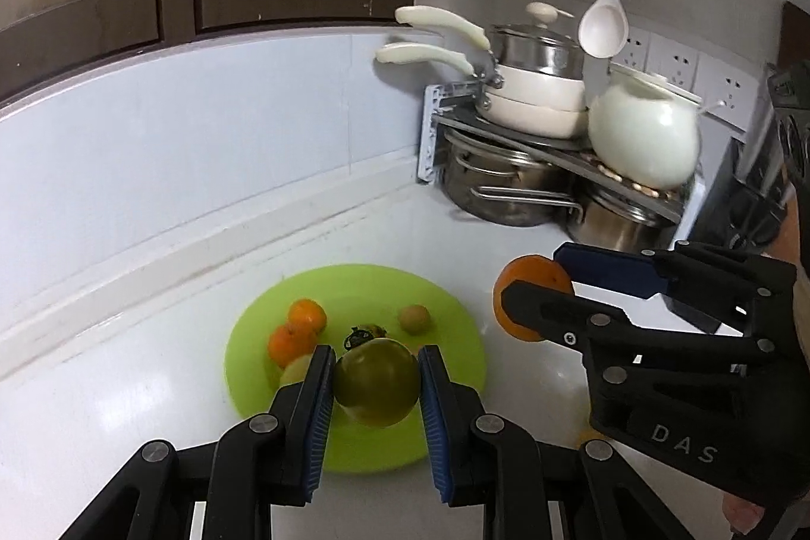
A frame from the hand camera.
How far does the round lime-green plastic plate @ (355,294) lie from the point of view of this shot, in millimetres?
366 mm.
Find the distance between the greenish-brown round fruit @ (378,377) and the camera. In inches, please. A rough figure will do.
4 in.
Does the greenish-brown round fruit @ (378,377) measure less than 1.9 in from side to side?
Yes.
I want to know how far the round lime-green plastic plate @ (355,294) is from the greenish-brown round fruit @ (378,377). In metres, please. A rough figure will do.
0.26 m.
